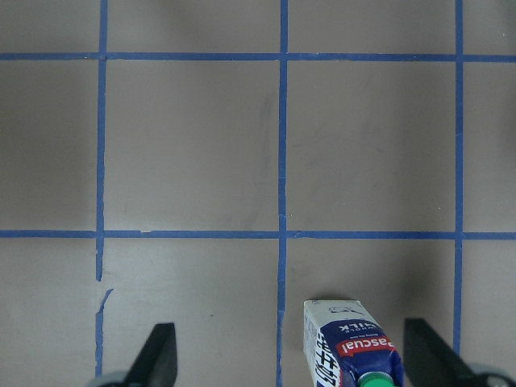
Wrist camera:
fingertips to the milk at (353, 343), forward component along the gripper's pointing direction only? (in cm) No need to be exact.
18 cm.
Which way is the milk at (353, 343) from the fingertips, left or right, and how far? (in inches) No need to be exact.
Right 3 in.
